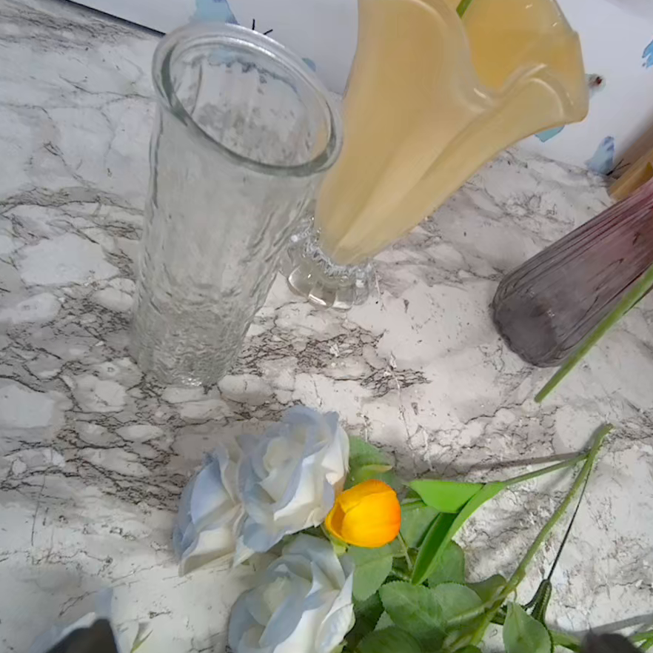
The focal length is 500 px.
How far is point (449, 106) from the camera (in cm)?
23.7
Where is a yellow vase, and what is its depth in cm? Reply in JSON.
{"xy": [458, 84], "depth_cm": 22.7}
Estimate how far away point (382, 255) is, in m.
0.478
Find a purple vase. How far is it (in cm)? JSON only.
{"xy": [562, 291], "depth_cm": 42.2}
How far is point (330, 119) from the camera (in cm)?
21.6
